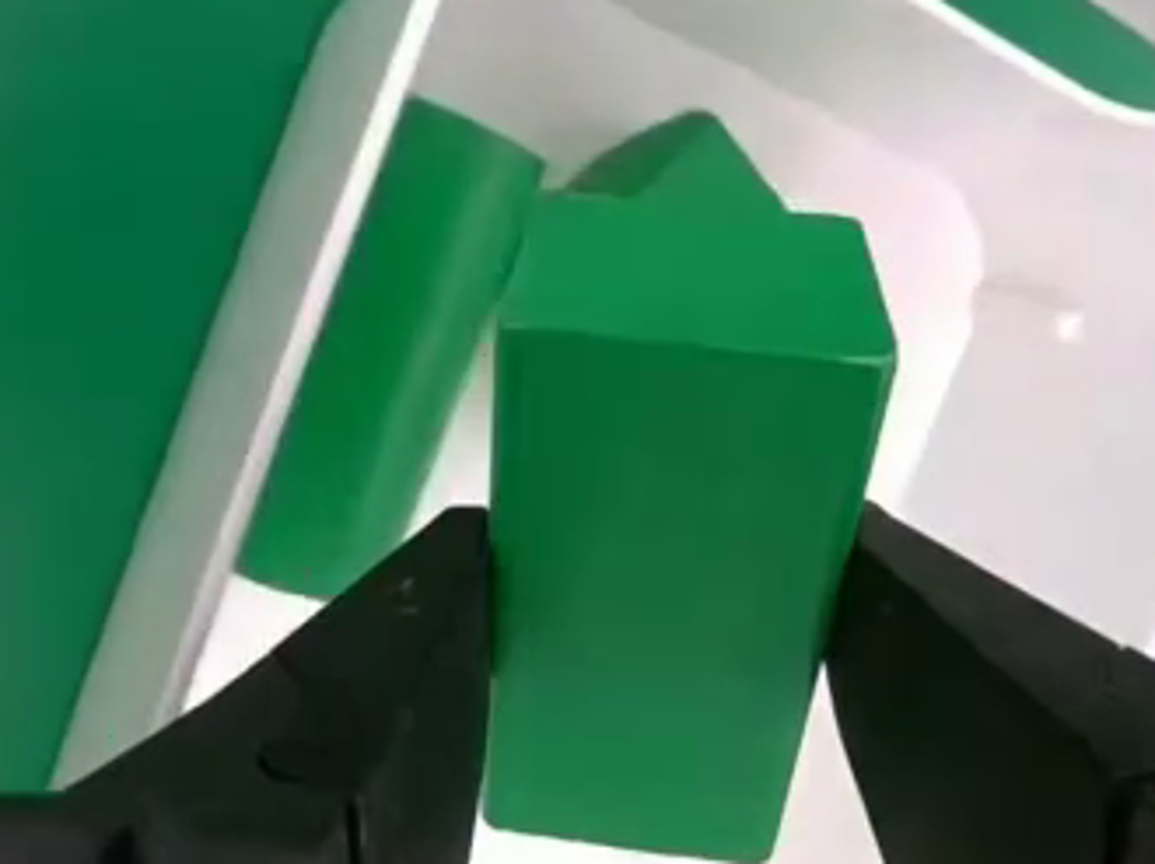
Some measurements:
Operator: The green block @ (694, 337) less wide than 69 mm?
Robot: Yes
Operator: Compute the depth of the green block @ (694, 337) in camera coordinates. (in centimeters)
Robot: It's roughly 8.5 cm from the lens.
